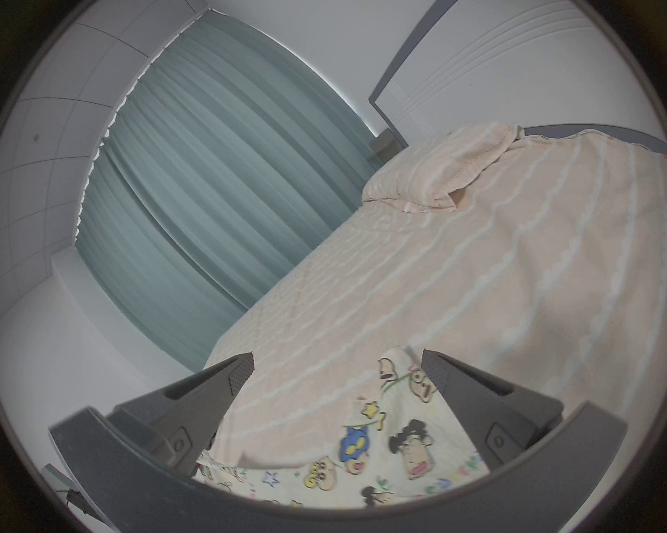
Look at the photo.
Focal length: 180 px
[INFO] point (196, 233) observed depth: 123.3 centimeters.
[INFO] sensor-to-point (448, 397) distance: 6.2 centimeters.
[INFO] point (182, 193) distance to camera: 110.0 centimeters.
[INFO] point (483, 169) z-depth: 34.2 centimeters.
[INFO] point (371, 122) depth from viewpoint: 100.5 centimeters.
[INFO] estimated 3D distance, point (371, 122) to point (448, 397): 141.5 centimeters.
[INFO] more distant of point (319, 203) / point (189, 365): Point (189, 365).
